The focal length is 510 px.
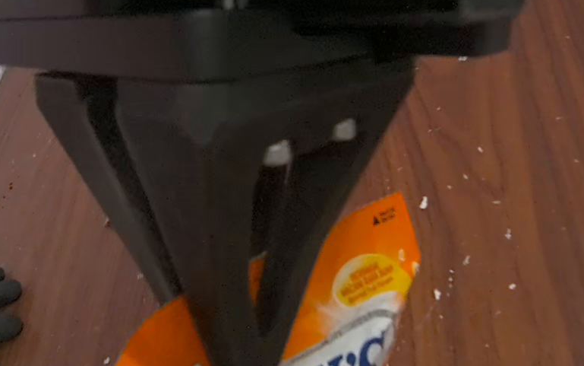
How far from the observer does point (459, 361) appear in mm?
245

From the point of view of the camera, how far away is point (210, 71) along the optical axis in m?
0.072

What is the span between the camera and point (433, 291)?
0.265 meters

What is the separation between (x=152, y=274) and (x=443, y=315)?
0.182 m

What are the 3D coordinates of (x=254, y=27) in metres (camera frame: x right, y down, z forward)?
(-0.006, -0.022, 0.075)

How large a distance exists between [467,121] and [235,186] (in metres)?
0.248

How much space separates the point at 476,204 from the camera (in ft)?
0.919

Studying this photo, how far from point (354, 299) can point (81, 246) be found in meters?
0.311

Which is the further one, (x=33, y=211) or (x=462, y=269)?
(x=33, y=211)

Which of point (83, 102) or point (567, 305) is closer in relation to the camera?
point (83, 102)

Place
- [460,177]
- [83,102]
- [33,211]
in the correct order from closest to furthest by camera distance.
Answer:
[83,102] < [460,177] < [33,211]

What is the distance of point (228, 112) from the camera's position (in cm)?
7.5

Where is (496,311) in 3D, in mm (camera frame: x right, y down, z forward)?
(87, 51, 250)

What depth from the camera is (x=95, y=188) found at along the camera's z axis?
0.357 ft

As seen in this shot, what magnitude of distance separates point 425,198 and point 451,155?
0.092 feet

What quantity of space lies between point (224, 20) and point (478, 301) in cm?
21.8

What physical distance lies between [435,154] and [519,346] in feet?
0.332

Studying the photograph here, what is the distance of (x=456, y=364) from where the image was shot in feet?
0.805

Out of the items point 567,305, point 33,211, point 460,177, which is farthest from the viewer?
point 33,211

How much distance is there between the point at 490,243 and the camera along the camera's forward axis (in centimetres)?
26.7

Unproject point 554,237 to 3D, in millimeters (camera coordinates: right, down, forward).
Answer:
(115, 21, 257)

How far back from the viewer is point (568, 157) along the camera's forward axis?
0.275m
